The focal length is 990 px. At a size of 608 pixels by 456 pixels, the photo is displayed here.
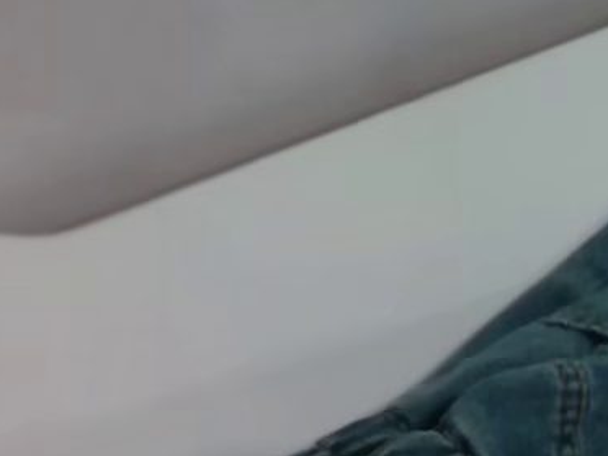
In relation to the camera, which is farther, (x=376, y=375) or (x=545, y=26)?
(x=545, y=26)

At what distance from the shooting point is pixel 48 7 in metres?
0.37

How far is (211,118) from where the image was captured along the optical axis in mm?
449

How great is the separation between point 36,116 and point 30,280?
2.57 inches

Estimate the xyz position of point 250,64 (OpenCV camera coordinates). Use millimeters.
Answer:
(-23, -72, 435)

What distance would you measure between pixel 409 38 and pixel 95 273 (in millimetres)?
184

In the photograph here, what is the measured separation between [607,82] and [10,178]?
26.9 centimetres

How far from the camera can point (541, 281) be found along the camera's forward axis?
1.219ft

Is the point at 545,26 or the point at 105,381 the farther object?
the point at 545,26

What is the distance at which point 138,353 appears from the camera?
14.69 inches

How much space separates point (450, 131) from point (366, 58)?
2.23 inches

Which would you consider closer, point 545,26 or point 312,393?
point 312,393

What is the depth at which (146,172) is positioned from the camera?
45.4 cm

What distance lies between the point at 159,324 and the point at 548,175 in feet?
0.57

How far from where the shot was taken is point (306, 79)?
1.499ft

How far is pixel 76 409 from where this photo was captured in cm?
36.0

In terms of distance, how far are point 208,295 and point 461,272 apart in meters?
0.10

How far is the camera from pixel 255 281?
390 millimetres

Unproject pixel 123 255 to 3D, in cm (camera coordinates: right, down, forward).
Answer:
(-7.2, 1.1, 40.3)

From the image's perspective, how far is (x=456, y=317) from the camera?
0.37m

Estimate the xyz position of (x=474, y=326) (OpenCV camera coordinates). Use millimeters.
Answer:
(64, 37, 371)
